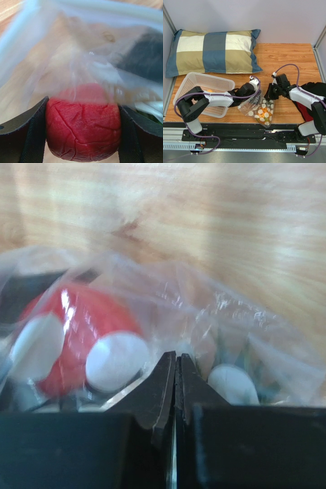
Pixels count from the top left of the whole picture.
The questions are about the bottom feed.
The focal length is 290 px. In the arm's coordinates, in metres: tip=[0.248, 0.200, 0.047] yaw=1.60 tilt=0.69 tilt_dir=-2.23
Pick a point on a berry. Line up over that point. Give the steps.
Berry: pixel (73, 332)
Where the gripper would land: (186, 347)
Gap right in the image ≈ -0.052 m
Gap up in the image ≈ 0.010 m
Image right, in the arm's axes = (cos(yaw), sin(yaw)) = (cos(1.60), sin(1.60)) = (-0.029, 1.000)
Image up, in the arm's axes = (-sin(yaw), cos(yaw)) = (-1.000, -0.029)
Move = gap right × image right + gap up × image up = -0.052 × (-0.029, 1.000) + 0.010 × (-1.000, -0.029) = (-0.008, -0.052) m
Target = tip + move = (0.248, 0.200) + (-0.008, -0.052) = (0.240, 0.148) m
Distance to move = √((-0.008)² + (-0.052)²) = 0.053 m
Lined up already (within 0.02 m)? 0.053 ≥ 0.02, so no
